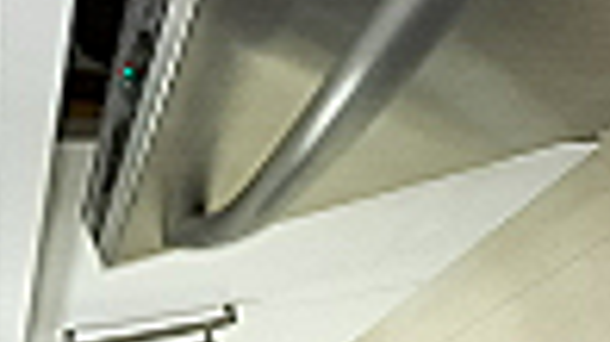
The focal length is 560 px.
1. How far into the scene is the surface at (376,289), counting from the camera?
1131mm
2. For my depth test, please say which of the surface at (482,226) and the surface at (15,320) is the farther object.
the surface at (482,226)
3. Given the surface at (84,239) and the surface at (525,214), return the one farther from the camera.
the surface at (525,214)
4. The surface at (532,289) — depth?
1012mm
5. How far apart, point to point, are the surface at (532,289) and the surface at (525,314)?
52mm
